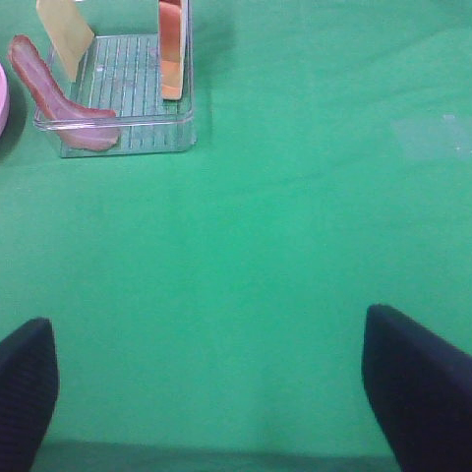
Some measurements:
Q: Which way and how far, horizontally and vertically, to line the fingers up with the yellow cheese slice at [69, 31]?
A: Left 118mm and up 69mm
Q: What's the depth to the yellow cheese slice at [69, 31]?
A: 477mm
